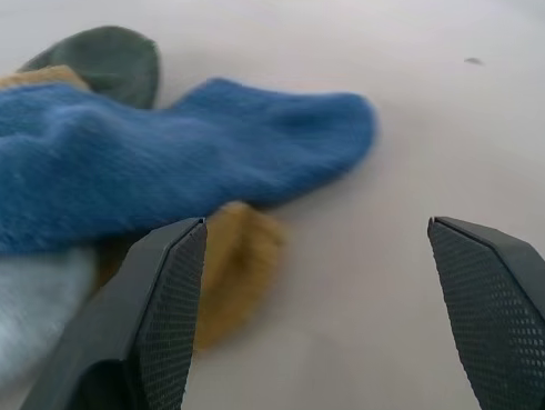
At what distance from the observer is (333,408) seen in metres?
0.109

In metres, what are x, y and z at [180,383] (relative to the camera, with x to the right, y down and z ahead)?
(-0.016, 0.032, 0.077)

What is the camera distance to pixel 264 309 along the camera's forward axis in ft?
0.426

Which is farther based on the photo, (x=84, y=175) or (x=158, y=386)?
(x=84, y=175)

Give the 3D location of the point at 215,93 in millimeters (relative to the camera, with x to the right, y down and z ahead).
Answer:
(-27, -53, 208)

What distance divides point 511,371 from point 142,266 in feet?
0.207

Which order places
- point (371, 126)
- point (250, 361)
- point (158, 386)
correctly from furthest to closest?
point (371, 126) > point (250, 361) > point (158, 386)

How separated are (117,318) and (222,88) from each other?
0.539ft

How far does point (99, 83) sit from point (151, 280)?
0.154 m

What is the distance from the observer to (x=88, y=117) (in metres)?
0.126

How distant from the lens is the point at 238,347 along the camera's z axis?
0.121 meters

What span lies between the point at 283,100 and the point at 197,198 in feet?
0.269

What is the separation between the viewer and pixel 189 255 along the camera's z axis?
0.089 meters

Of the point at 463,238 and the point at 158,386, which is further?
the point at 463,238

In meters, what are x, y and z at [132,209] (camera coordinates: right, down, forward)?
(-0.040, 0.001, 0.127)

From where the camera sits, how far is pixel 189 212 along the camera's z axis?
0.451ft

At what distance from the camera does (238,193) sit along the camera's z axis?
15.4 cm

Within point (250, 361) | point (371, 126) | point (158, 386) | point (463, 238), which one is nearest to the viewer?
point (158, 386)

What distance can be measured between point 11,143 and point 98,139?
0.022 m

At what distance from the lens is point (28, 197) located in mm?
113

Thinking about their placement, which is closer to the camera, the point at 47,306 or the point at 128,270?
the point at 128,270

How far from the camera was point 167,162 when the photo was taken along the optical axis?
14.2 cm

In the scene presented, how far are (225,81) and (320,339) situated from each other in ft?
0.455
